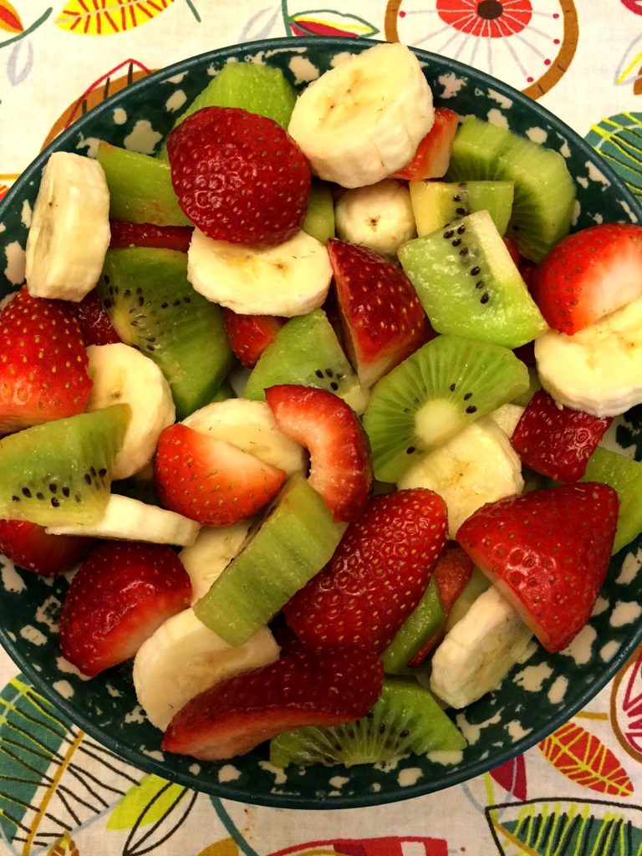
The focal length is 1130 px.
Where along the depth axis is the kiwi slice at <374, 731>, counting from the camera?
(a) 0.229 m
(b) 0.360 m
a
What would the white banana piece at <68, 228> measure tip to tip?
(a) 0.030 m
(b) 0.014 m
a
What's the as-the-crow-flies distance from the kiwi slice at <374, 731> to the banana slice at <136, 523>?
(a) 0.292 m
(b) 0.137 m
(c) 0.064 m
c
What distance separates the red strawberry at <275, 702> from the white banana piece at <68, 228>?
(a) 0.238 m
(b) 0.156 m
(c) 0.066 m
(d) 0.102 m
d
